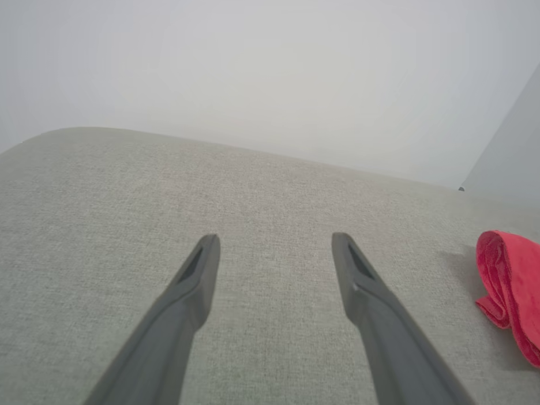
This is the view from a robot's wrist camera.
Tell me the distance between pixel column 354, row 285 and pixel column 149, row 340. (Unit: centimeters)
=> 5.4
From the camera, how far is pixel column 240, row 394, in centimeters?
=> 16.8
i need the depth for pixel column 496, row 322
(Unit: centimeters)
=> 22.7
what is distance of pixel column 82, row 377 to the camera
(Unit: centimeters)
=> 16.2
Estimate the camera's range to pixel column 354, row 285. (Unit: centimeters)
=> 7.9
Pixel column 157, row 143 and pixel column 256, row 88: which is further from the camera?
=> pixel column 256, row 88
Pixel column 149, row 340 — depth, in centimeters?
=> 6.3
